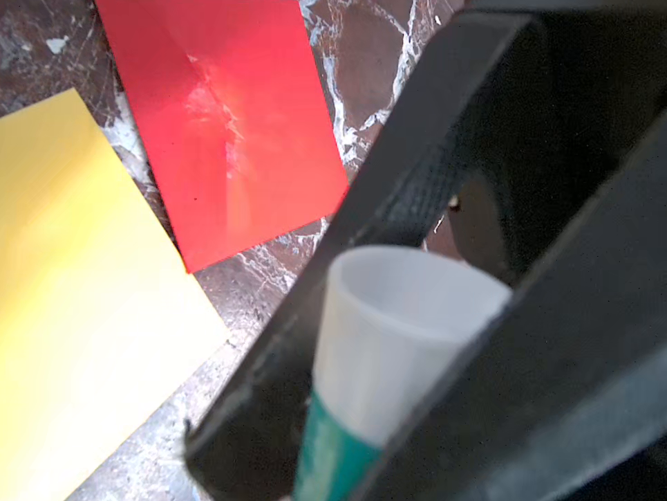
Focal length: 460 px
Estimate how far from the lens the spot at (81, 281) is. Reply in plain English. The camera's distance to the spot at (81, 281) comes out to 0.173 m.
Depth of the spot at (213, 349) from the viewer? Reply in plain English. Seen from the camera, the spot at (213, 349) lies at a depth of 0.205 m.
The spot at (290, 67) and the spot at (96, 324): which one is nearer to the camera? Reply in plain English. Measured from the camera, the closer of the spot at (290, 67) and the spot at (96, 324) is the spot at (96, 324).
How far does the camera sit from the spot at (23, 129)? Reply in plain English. From where the picture was taken, the spot at (23, 129) is about 0.164 m away.
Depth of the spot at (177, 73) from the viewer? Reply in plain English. In this image, the depth of the spot at (177, 73) is roughly 0.202 m.
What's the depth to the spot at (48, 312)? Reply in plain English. The spot at (48, 312) is at a depth of 0.165 m.
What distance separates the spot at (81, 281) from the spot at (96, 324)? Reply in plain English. Measured point to point, the spot at (81, 281) and the spot at (96, 324) are 0.015 m apart.
